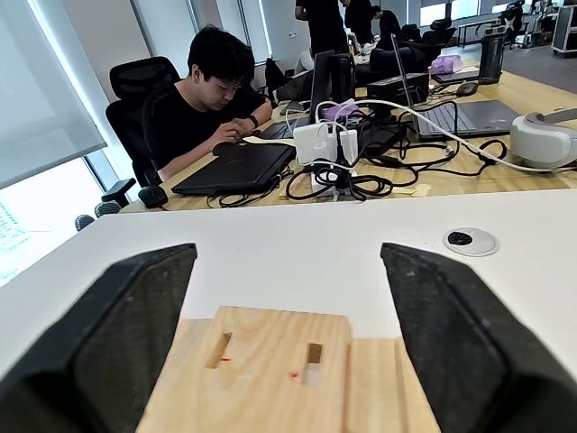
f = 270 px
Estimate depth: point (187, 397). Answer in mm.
218
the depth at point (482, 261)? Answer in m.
0.304
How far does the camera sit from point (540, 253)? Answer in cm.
29.6
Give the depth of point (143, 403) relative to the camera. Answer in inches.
2.7
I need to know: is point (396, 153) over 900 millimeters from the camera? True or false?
False.
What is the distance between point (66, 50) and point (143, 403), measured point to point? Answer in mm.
1883
